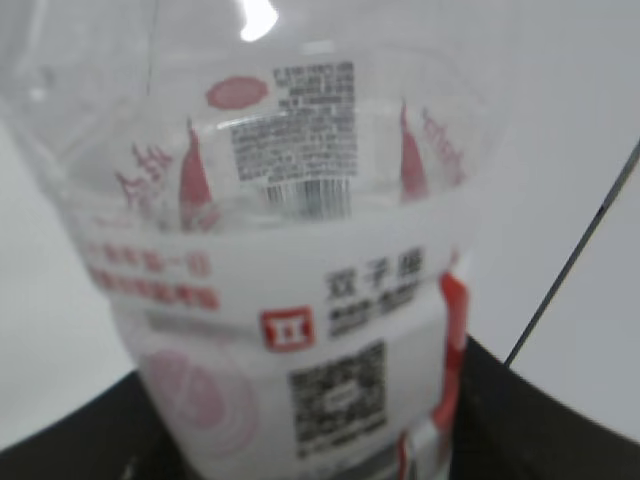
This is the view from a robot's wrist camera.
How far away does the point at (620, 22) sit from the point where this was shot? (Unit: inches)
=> 9.8
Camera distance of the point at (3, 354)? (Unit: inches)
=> 13.7
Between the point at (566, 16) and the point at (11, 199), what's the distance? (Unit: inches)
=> 16.6
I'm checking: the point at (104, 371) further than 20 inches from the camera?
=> No
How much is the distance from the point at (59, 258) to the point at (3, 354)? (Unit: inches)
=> 3.6
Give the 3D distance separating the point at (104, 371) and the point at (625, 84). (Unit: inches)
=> 14.9
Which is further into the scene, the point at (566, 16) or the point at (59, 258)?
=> point at (59, 258)
